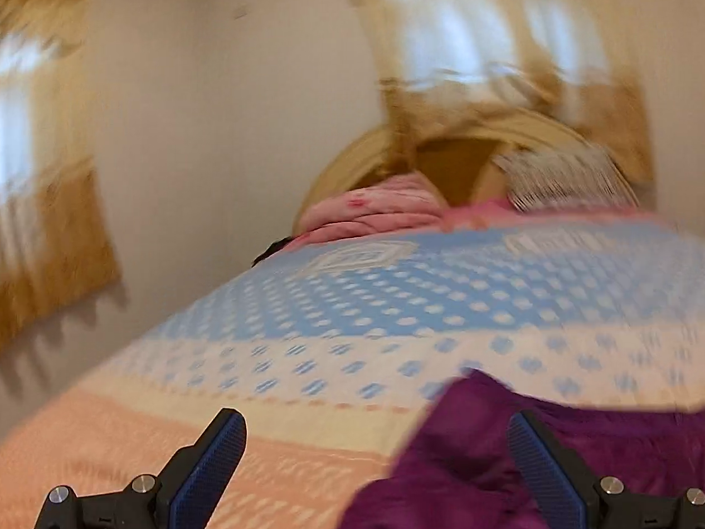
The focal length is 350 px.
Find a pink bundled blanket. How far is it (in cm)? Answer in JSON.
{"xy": [398, 203], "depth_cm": 127.5}
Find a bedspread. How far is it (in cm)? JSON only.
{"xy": [333, 344], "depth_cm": 49.2}
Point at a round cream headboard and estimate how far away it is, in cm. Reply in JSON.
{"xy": [531, 130], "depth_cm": 132.1}
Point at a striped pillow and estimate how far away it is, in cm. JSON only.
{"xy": [581, 176], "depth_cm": 118.3}
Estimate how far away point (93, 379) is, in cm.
51.5
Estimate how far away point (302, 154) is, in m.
1.734
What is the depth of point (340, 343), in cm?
49.2
